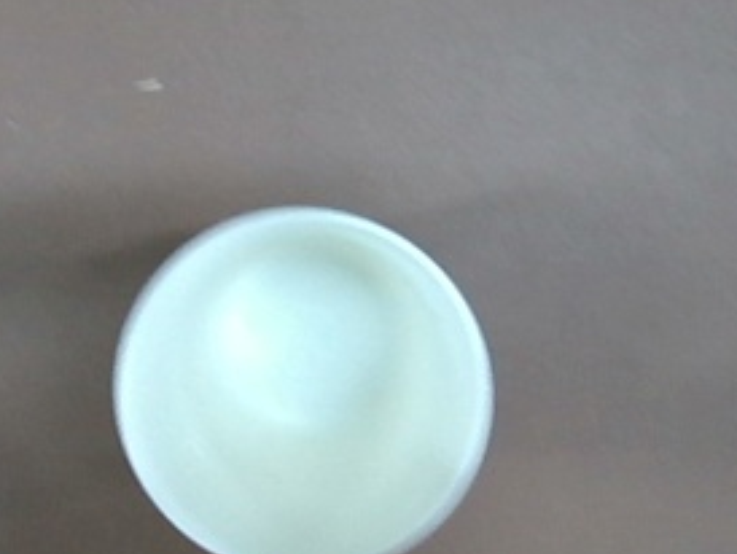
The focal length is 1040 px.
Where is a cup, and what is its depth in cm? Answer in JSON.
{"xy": [302, 393], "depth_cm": 26.9}
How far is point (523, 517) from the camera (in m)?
0.297
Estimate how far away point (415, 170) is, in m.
0.287
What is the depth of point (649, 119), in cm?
28.6
